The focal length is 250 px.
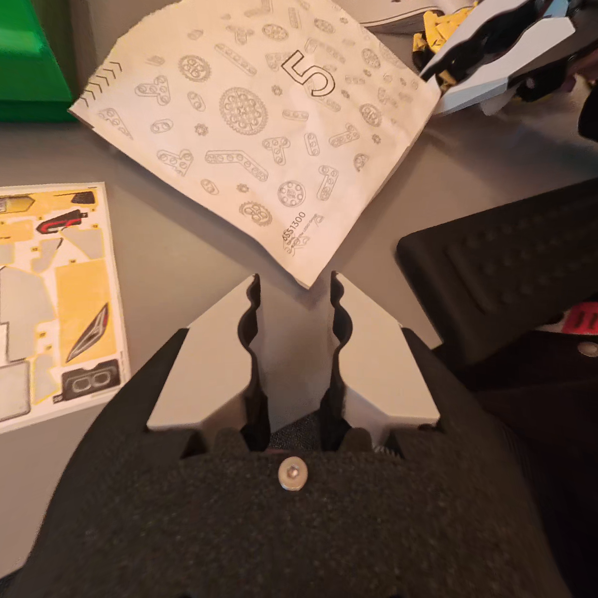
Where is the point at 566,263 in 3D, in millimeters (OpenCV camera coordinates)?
(219, -29, 205)

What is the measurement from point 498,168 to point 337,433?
0.313m

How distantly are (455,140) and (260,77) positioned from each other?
218 mm

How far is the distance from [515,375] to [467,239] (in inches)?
4.62

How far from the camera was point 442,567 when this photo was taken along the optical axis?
1.54 inches

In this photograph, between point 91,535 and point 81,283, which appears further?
point 81,283

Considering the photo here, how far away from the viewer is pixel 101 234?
0.150 m

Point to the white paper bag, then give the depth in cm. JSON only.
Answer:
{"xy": [258, 139], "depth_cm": 16.4}

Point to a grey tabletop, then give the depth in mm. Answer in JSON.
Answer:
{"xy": [168, 252], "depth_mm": 156}

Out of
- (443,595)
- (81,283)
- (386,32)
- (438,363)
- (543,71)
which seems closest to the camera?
(443,595)

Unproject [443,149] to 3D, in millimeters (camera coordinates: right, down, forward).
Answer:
(148, -153, 258)

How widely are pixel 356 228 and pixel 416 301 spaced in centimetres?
7.2

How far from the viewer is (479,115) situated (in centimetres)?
29.7

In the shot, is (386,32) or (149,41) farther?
(386,32)

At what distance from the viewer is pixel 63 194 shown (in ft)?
0.504

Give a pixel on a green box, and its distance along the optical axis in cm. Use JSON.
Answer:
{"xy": [29, 64], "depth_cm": 12.7}

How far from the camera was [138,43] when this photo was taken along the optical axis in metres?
0.155

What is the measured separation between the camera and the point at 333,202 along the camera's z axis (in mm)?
169

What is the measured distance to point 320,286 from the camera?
0.563 feet

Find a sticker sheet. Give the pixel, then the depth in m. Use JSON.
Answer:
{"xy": [55, 301], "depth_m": 0.133}

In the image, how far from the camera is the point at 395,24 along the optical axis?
31.2 centimetres
